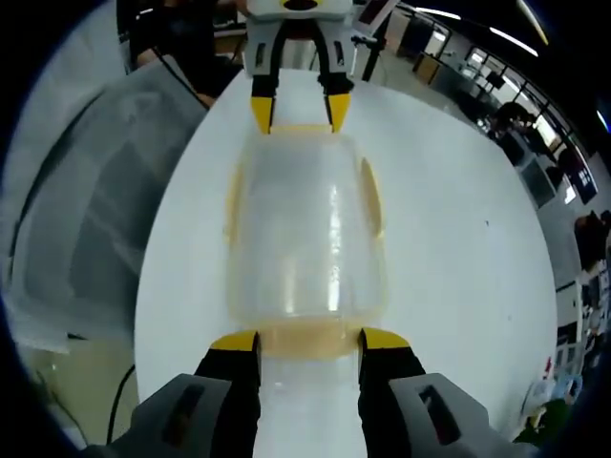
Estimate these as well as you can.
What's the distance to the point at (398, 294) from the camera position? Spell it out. twenty-two centimetres
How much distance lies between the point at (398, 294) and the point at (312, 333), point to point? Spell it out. fifteen centimetres
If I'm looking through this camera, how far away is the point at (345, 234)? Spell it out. twenty centimetres
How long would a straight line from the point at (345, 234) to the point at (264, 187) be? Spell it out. ten centimetres
